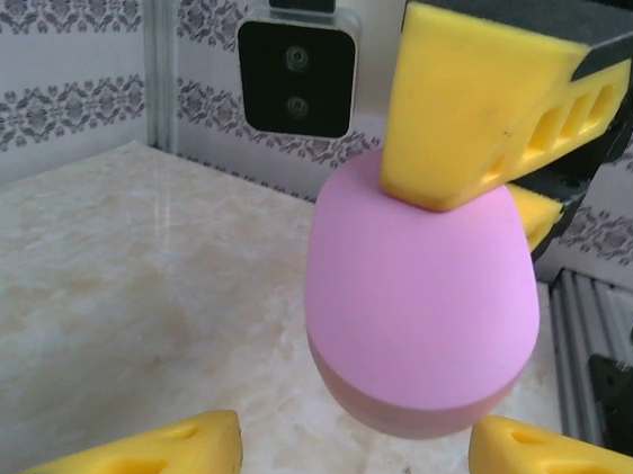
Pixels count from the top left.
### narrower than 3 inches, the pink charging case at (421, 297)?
Yes.

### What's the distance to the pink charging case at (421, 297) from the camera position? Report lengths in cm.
Estimated at 7.2 centimetres.

